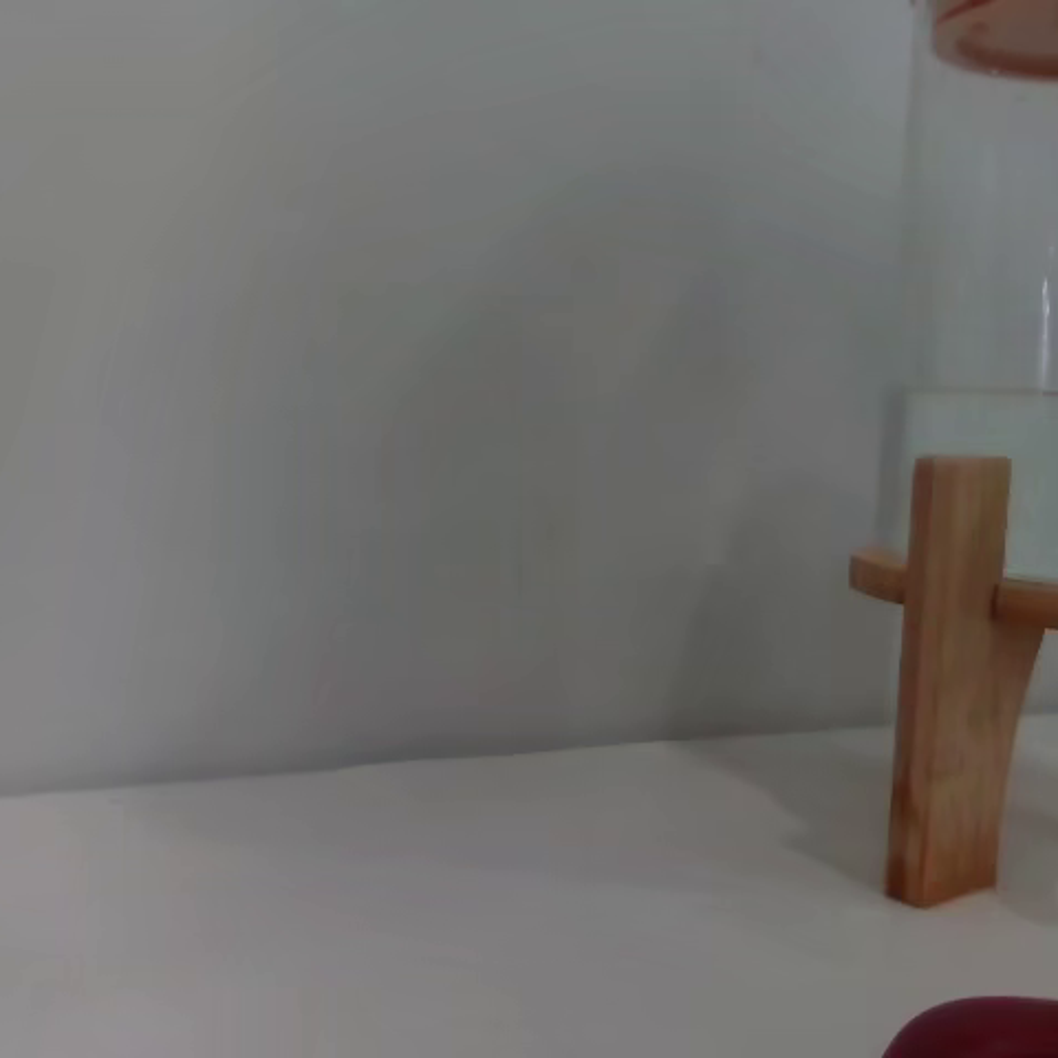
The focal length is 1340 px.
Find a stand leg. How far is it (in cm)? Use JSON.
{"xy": [966, 662], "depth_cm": 41.9}
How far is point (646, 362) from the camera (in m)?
0.59
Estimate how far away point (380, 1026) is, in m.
0.33
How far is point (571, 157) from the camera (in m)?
0.56
